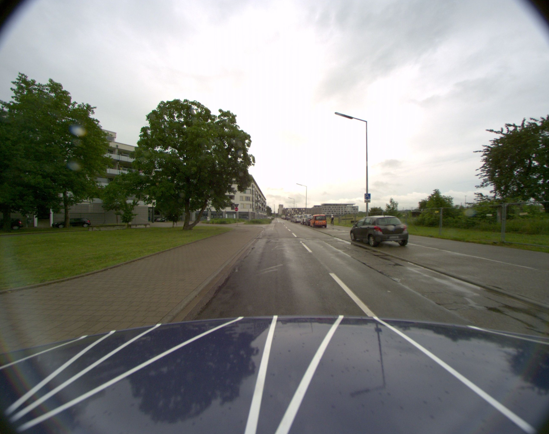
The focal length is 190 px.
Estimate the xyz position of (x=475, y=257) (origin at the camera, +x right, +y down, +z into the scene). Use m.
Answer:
(7.60, 1.53, 7.29)

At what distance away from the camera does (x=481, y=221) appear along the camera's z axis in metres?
17.3

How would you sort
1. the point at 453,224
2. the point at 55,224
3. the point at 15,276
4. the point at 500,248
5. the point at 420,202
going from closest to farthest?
the point at 15,276, the point at 500,248, the point at 453,224, the point at 55,224, the point at 420,202

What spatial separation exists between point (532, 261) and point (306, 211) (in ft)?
123

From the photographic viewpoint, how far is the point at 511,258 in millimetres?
6931

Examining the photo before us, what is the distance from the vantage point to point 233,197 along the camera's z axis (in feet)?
243

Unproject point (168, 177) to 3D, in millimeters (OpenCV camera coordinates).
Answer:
(-9227, -3393, 17079)

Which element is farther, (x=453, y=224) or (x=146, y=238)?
(x=453, y=224)

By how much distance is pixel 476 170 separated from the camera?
903 inches

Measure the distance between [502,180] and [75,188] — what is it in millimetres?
44133

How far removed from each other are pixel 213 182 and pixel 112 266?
44.4 ft

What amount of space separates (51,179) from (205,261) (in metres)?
21.5

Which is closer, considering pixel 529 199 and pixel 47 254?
pixel 47 254

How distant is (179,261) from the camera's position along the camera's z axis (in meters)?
7.07

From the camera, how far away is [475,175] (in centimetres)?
2321

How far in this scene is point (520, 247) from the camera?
8.36 meters

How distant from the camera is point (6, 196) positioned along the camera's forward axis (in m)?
13.9

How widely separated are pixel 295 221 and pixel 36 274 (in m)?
48.0

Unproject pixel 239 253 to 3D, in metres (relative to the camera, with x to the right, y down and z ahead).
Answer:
(-1.59, 1.64, 8.90)

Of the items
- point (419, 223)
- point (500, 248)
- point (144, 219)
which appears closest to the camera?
point (500, 248)

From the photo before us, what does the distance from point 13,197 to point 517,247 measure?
3084 cm

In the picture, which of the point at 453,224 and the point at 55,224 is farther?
the point at 55,224

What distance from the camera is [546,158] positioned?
1737cm
